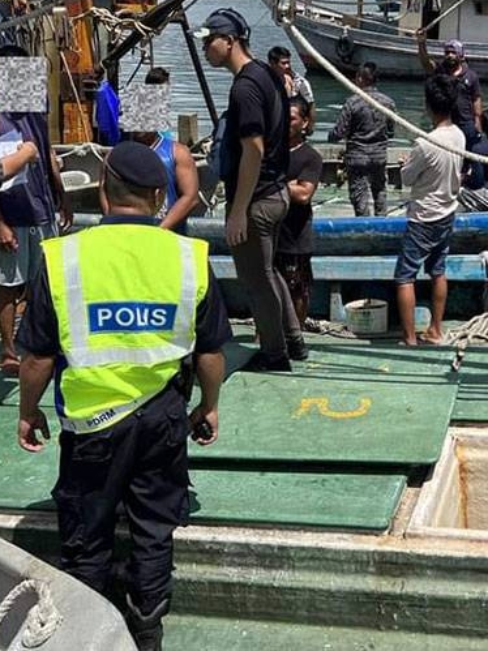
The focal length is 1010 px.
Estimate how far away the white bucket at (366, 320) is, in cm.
691.0
